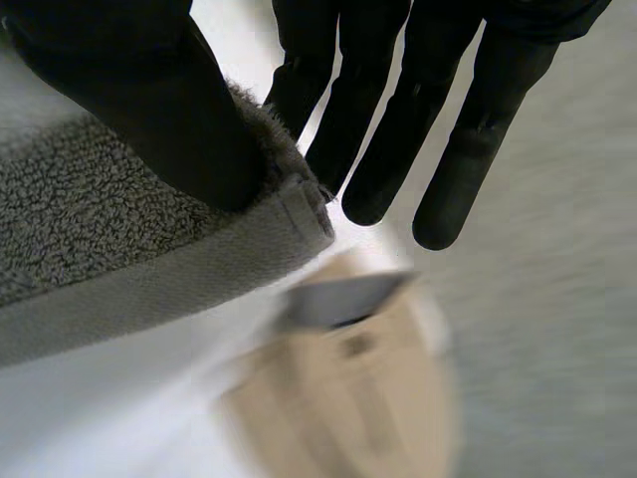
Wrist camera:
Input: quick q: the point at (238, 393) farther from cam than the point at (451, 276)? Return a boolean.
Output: false
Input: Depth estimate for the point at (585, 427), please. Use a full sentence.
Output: From where the picture was taken, the point at (585, 427) is about 616 mm away.
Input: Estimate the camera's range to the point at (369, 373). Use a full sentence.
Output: The camera is separated from the point at (369, 373) by 356 mm.
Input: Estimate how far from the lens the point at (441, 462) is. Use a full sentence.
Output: From the viewpoint of this photo, the point at (441, 462) is 369 mm away.
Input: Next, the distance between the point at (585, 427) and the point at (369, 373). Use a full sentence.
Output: In the real scene, the point at (585, 427) and the point at (369, 373) are separated by 494 mm, point to point.
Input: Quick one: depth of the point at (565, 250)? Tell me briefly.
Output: The camera depth at the point at (565, 250) is 542 mm.
